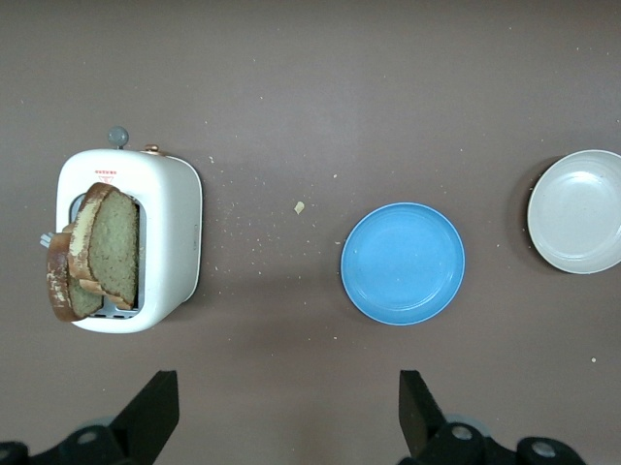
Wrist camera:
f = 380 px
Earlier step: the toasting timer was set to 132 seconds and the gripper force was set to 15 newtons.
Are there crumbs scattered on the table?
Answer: Yes, small crumbs are scattered on the table.
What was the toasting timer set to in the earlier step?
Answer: 132 seconds
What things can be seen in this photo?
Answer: There is a white toaster, slices of bread, a blue plate, a white plate, some crumbs and two black gripper parts.
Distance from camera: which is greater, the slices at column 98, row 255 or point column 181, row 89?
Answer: point column 181, row 89
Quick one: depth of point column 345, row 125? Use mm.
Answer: 589
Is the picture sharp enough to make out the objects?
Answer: Yes, the picture is clear enough to make out the objects easily.
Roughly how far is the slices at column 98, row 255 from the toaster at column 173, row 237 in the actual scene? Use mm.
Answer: 112
